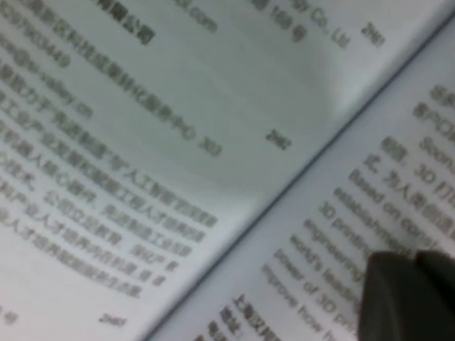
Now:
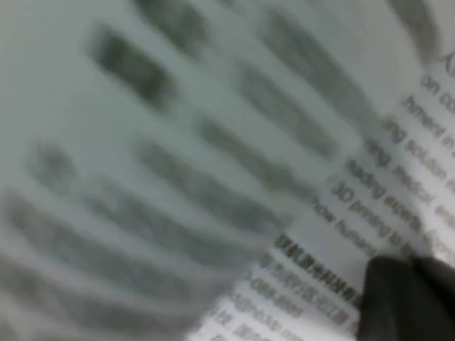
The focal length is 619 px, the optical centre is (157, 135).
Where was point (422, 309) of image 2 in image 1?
on the gripper
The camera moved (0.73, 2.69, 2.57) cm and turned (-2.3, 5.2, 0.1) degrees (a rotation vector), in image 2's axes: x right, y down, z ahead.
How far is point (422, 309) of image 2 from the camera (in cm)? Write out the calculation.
In image 1: it moves with the camera, so can't triangulate
Estimated depth ≈ 9.1 cm
